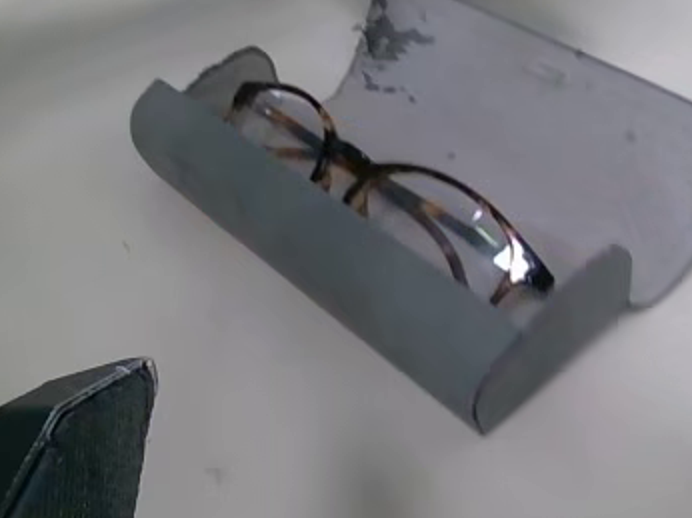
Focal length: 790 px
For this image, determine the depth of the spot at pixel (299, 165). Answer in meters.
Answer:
0.266 m.
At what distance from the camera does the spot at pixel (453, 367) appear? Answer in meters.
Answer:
0.186 m.
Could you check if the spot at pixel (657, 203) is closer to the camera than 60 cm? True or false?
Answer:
True.
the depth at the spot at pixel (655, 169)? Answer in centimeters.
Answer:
23.7 cm.
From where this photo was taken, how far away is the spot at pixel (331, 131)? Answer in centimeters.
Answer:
28.2 cm.
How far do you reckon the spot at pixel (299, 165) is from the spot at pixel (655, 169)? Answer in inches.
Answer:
4.4 in.
